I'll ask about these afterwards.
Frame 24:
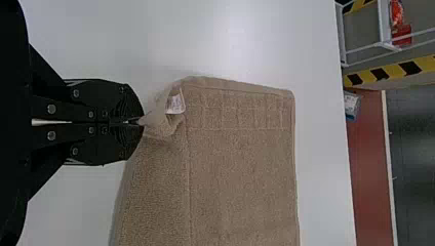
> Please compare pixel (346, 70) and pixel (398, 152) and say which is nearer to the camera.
pixel (346, 70)
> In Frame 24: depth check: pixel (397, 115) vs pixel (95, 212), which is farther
pixel (397, 115)
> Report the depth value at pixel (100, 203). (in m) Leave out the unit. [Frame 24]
0.23
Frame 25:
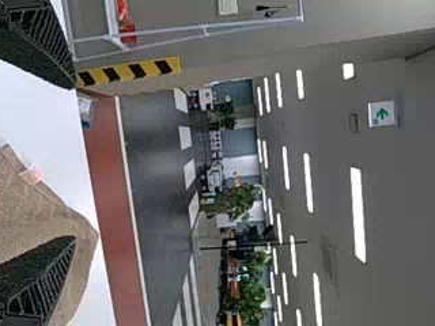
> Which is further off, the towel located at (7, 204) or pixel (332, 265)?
pixel (332, 265)
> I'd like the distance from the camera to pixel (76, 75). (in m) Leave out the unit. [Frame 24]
0.22
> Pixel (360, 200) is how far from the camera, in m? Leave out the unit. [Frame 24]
2.09
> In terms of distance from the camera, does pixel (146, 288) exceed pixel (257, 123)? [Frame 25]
No
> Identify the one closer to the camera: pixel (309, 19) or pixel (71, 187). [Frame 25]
pixel (71, 187)
